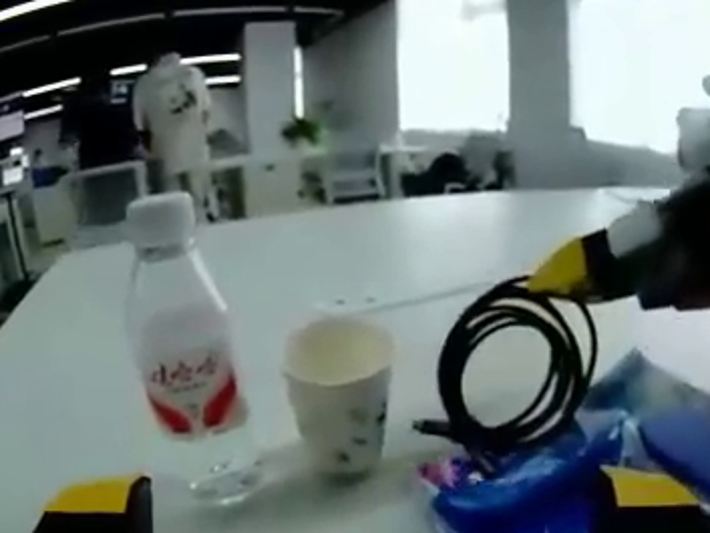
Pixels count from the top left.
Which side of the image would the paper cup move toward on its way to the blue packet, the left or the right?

Right.

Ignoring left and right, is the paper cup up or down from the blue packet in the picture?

Up.

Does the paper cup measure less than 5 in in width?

Yes.

